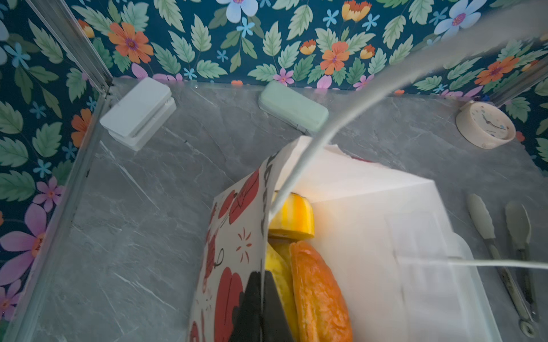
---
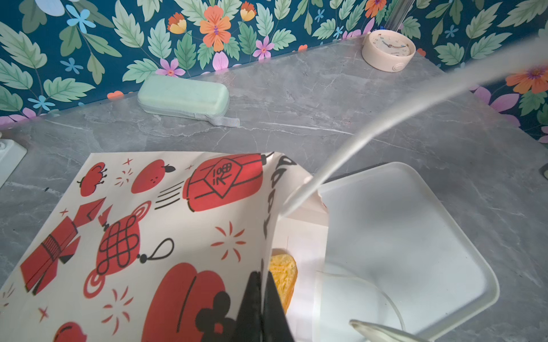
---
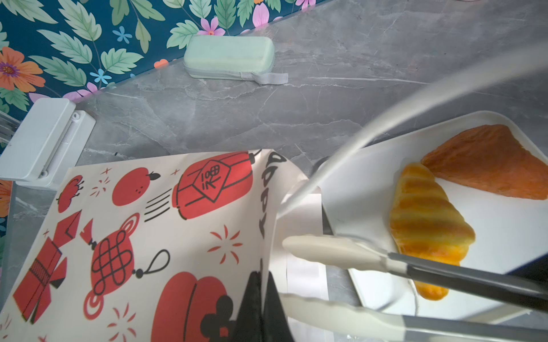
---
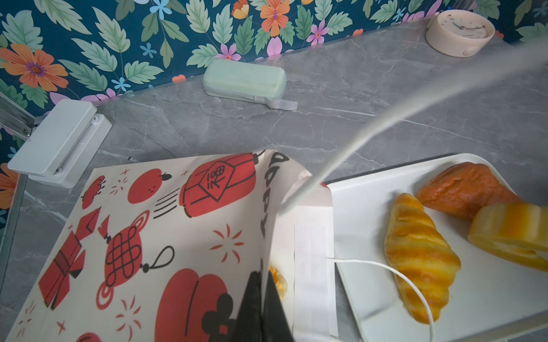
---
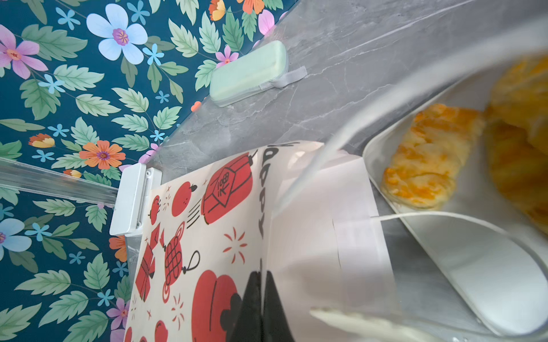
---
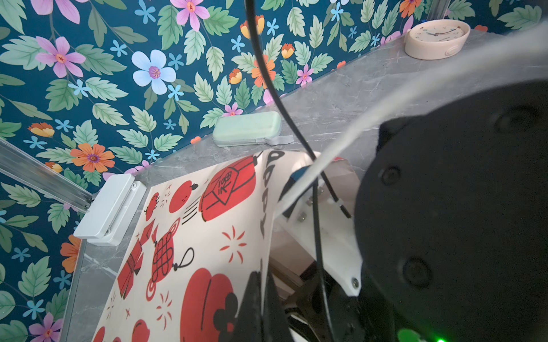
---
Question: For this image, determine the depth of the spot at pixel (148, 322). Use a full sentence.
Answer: The distance between the lens and the spot at pixel (148, 322) is 13.6 cm.

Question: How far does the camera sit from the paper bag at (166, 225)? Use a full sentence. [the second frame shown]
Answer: The depth of the paper bag at (166, 225) is 16.8 cm.

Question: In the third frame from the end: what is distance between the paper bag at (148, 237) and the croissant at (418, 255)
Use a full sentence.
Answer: The distance of the paper bag at (148, 237) from the croissant at (418, 255) is about 29.8 cm.

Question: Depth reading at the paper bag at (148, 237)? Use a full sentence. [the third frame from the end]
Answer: The photo places the paper bag at (148, 237) at a depth of 16.1 cm.

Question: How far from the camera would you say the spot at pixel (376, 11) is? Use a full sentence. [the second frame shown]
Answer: Measured from the camera, the spot at pixel (376, 11) is 58.9 cm away.

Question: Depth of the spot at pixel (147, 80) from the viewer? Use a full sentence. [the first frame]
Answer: Measured from the camera, the spot at pixel (147, 80) is 42.0 cm away.

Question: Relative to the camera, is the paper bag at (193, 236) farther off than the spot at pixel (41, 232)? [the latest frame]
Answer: no

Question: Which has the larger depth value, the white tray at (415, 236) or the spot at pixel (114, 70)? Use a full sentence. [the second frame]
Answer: Seen from the camera, of the white tray at (415, 236) and the spot at pixel (114, 70) the further one is the spot at pixel (114, 70).

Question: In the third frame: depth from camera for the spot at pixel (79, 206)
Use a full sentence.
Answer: Judging by eye, the spot at pixel (79, 206) is 21.0 cm from the camera.

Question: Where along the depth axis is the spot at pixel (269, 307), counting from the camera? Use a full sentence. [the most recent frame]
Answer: The spot at pixel (269, 307) appears at a camera distance of 7.1 cm.

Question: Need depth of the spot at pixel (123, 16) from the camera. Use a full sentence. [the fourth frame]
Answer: The camera sees the spot at pixel (123, 16) at a depth of 35.2 cm.

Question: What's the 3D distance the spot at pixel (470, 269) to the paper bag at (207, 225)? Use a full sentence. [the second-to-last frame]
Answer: The direct distance between the spot at pixel (470, 269) and the paper bag at (207, 225) works out to 25.0 cm.

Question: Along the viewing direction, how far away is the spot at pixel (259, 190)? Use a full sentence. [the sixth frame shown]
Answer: The camera's distance to the spot at pixel (259, 190) comes out to 12.8 cm.

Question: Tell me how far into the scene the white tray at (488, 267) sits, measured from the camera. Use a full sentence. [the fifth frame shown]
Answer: From where the picture was taken, the white tray at (488, 267) is about 17.9 cm away.

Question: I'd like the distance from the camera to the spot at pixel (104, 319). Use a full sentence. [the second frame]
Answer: The camera sees the spot at pixel (104, 319) at a depth of 14.7 cm.

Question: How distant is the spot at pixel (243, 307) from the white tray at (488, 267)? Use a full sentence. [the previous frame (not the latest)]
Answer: The distance from the white tray at (488, 267) to the spot at pixel (243, 307) is 24.7 cm.

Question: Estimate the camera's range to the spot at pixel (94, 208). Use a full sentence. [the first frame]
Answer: In camera coordinates, the spot at pixel (94, 208) has a depth of 35.6 cm.

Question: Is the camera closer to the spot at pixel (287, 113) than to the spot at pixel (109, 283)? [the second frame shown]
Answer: no

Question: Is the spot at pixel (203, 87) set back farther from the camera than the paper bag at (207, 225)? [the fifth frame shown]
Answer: yes

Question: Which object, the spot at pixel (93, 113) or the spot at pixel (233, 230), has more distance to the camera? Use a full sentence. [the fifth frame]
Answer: Of the pair the spot at pixel (93, 113) and the spot at pixel (233, 230), the one farther out is the spot at pixel (93, 113).

